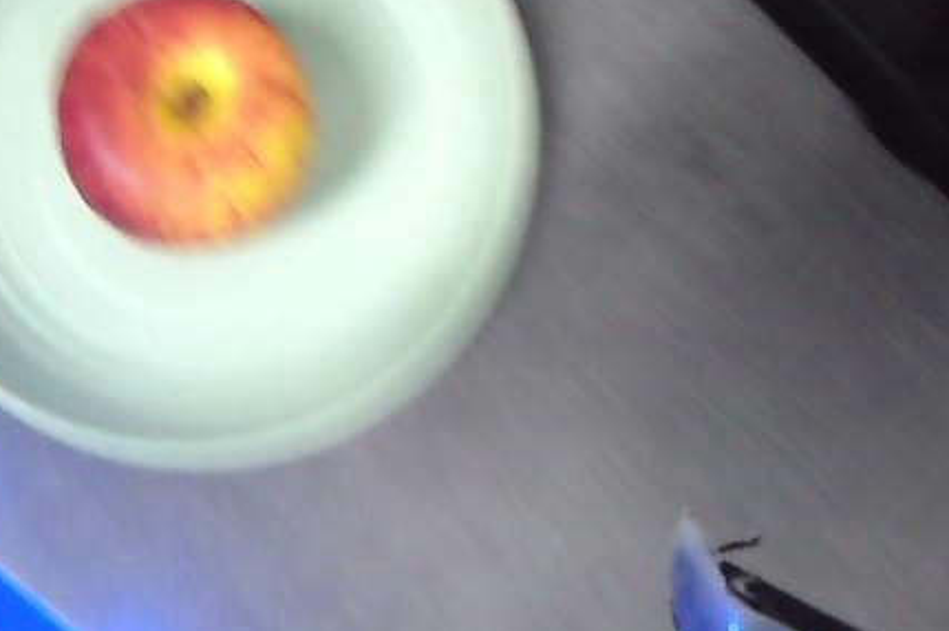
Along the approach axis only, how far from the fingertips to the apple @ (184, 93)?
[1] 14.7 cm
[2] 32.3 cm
[1]
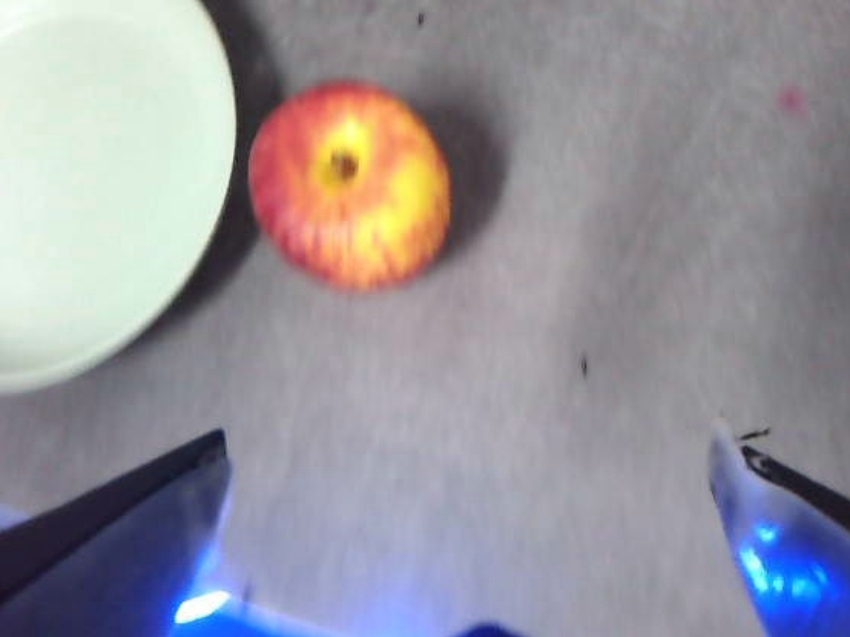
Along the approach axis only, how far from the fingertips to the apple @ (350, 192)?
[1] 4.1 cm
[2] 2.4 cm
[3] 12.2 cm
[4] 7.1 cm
[3]
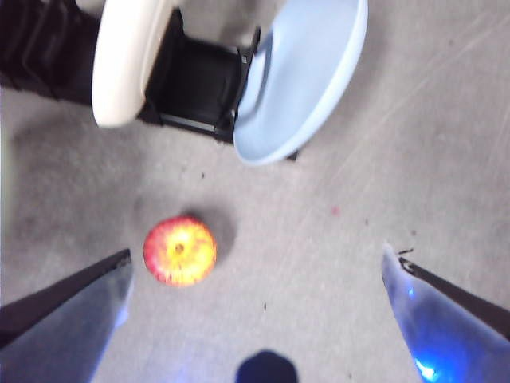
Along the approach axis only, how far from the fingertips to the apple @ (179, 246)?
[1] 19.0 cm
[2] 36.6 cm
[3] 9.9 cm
[1]
